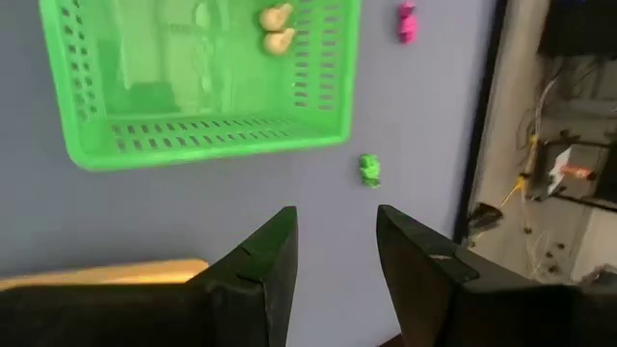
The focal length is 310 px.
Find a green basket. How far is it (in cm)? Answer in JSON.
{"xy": [176, 92], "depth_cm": 19.5}
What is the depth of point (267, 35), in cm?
21.2
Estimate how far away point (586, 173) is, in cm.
286.3
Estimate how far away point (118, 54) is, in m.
0.173
